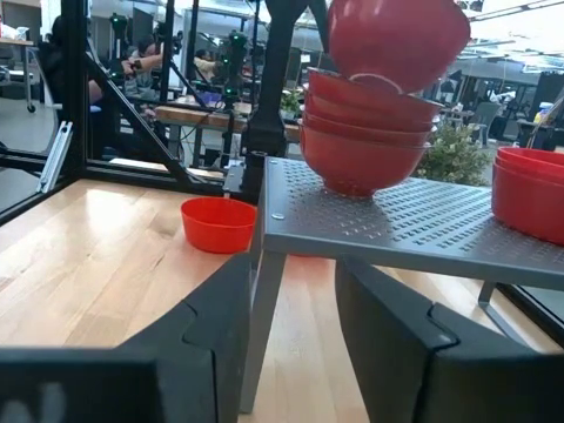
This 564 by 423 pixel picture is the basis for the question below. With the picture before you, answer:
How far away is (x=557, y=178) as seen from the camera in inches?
12.10

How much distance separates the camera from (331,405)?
342mm

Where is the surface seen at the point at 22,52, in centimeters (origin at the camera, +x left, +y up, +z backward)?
(280.4, 172.5, -387.4)

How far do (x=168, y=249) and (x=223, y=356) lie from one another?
0.515m

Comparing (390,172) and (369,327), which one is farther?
(390,172)

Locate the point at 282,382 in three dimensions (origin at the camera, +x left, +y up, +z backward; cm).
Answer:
(0.0, -16.1, -35.7)

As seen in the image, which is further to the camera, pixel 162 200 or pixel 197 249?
pixel 162 200

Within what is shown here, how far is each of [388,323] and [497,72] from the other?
15.947ft

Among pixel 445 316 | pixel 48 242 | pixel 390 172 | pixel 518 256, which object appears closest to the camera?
pixel 445 316

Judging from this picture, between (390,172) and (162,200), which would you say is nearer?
(390,172)

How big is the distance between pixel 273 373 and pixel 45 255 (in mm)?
335

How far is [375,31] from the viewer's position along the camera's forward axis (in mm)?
313

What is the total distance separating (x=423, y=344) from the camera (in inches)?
2.43

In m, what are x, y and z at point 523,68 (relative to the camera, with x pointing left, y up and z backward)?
(-2.444, 1.451, -4.048)

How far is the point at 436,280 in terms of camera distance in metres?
0.630

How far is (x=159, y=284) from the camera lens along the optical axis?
0.461m

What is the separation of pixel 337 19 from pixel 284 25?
0.329 metres

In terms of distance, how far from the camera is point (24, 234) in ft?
1.681

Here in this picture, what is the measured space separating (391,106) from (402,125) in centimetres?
1.9

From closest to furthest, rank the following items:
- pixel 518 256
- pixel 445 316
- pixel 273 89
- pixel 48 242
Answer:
pixel 445 316, pixel 518 256, pixel 48 242, pixel 273 89

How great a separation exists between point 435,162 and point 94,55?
26.79 inches

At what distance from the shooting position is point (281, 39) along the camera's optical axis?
0.642m

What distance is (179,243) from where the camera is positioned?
582 millimetres
